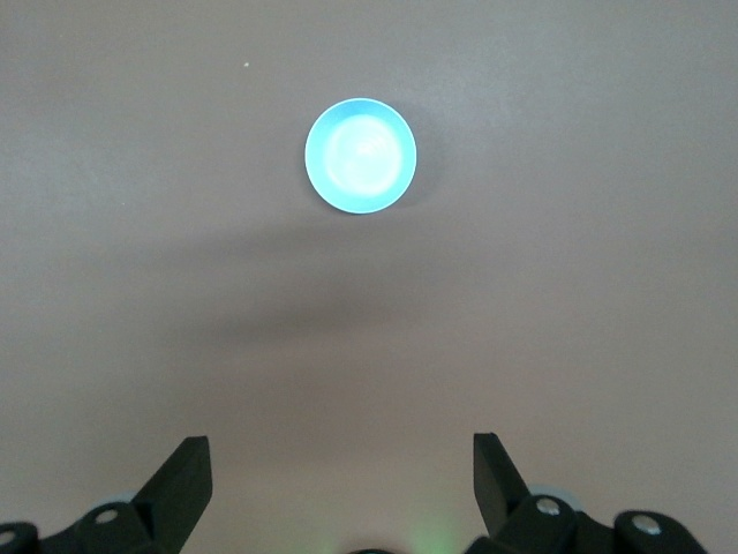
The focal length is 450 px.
will need to grip the blue bowl, how wide is it 12.3 centimeters
